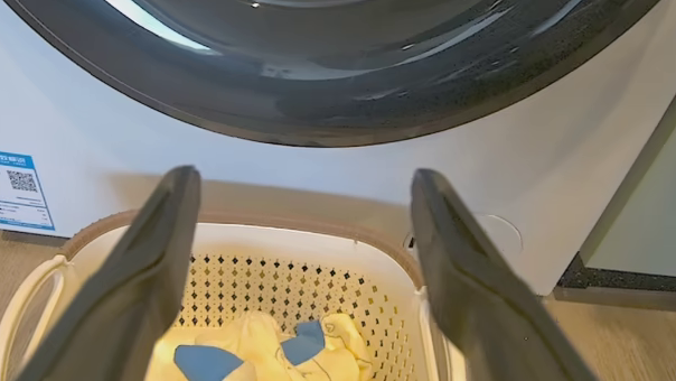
Query: The point at (310, 0) closer than the big white washing machine located at (37, 95)? Answer yes or no.
Result: yes
Query: nearer the camera? the point at (2, 164) or the point at (280, 44)
Result: the point at (280, 44)
Query: Check the photo: how much farther is the point at (35, 57) than the point at (598, 40), in mm? Roughly is fine.
Result: 81 mm
Query: Calculate the distance from the point at (567, 373) to the point at (35, 57). I need it in mm. Roughly is fine.
Result: 455 mm
Query: Can you see whether the point at (567, 373) or the point at (261, 22) is farther from the camera?
Result: the point at (261, 22)
Query: What is the Euclidean distance between the point at (261, 22) and the big white washing machine located at (37, 95), in mm? Roughly is fine.
Result: 217 mm
